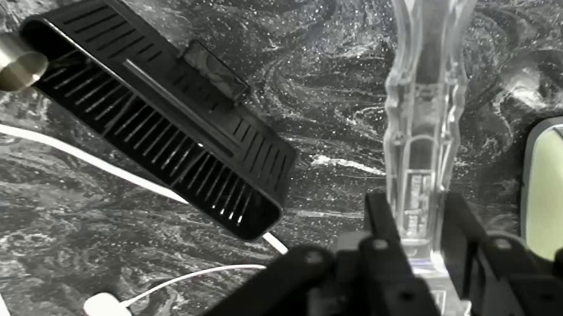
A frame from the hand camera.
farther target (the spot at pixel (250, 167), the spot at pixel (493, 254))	spot at pixel (250, 167)
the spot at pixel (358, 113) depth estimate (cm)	49.9
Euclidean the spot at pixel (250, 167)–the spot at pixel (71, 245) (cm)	34.9
